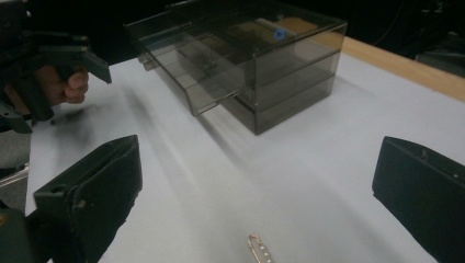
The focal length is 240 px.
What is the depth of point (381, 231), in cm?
20.1
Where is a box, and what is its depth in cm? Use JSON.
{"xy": [233, 68], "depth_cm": 22.3}
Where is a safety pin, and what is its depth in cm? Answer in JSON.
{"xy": [256, 244], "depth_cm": 20.3}
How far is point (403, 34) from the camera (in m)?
1.246
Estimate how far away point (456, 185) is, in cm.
6.3
